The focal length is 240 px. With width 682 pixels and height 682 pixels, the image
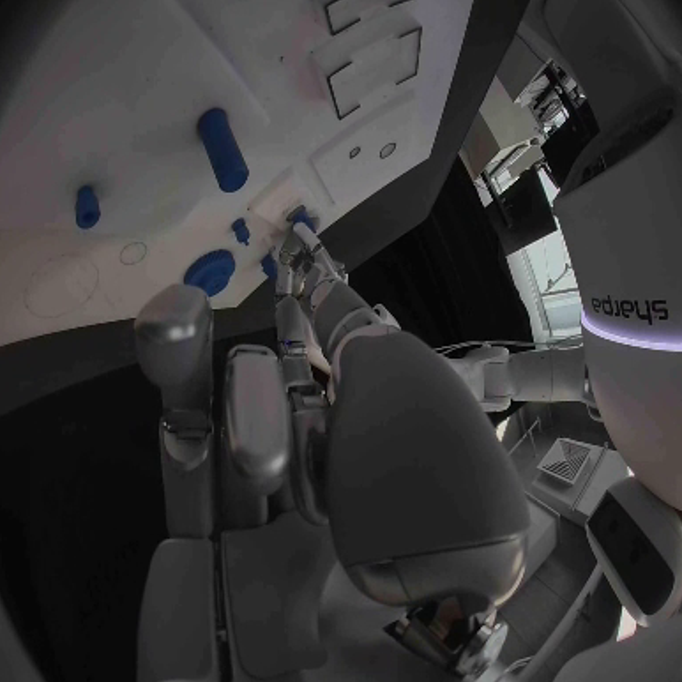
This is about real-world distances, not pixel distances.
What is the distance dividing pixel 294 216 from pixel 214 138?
6.44 inches

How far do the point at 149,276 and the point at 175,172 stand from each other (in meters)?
0.11

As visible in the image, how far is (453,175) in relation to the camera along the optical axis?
4.402ft

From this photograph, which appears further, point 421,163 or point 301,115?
point 421,163

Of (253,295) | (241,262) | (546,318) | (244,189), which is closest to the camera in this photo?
(244,189)

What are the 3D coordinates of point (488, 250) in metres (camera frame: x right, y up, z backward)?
(0.958, 0.490, -1.332)

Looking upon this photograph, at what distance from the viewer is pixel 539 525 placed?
5.128 feet

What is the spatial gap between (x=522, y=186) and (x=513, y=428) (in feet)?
8.76

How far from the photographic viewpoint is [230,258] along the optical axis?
24.3 cm

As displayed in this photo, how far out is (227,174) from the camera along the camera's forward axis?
0.10 m

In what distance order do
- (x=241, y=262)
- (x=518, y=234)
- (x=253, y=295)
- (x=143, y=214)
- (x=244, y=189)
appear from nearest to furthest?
1. (x=143, y=214)
2. (x=244, y=189)
3. (x=241, y=262)
4. (x=253, y=295)
5. (x=518, y=234)

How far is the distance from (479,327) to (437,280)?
1.244ft

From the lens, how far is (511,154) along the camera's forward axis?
1.17m

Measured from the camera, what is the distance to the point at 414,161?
0.30 metres

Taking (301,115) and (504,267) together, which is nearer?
(301,115)

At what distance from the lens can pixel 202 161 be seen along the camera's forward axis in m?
0.11

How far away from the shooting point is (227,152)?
3.70 inches

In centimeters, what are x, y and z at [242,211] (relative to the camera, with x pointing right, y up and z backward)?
(-9.3, 10.0, -20.3)

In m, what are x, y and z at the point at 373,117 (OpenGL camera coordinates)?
(0.029, 0.163, -0.179)

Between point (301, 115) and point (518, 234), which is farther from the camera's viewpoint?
point (518, 234)

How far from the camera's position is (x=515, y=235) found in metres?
1.28

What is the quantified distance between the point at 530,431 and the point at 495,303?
8.006ft

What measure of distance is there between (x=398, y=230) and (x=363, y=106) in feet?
1.71
